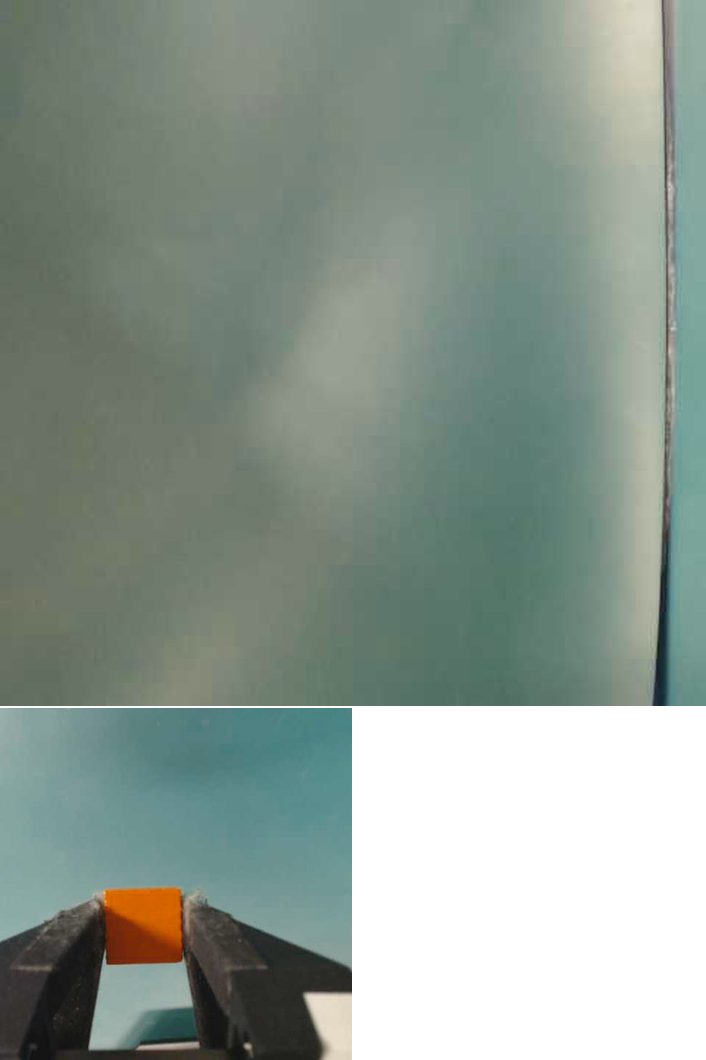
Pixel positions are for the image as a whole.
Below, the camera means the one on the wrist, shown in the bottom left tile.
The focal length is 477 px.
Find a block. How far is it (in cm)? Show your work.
Pixel: (143, 925)
Opposite edges: (142, 888), (144, 963)
Span in the image = √((144 − 142)² + (963 − 888)²) = 75 px
Physical span ≈ 2.4 cm
Depth = focal length × physical span ÷ span in the image = 477 × 2.4 ÷ 75 = 15.3 cm
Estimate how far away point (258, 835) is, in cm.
29.8
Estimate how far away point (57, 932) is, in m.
0.115
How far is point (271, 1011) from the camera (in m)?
0.081
